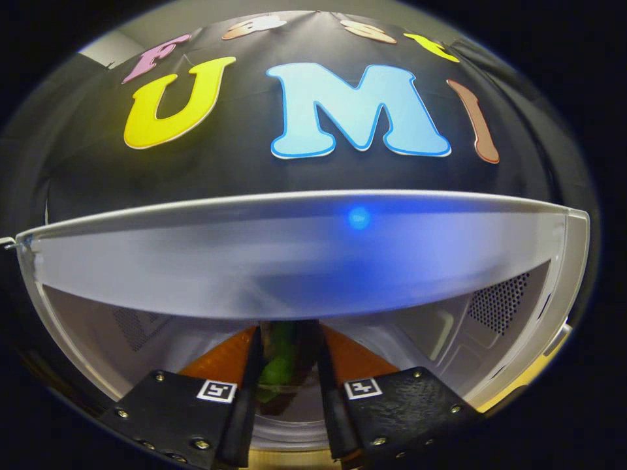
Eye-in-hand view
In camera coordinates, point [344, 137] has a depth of 0.342m.
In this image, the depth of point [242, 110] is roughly 0.335m.
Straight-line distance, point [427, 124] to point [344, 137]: 0.191m.
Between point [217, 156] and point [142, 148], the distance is 0.204m.
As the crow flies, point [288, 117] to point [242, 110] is 0.095m.
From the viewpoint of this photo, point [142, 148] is 0.323m away.
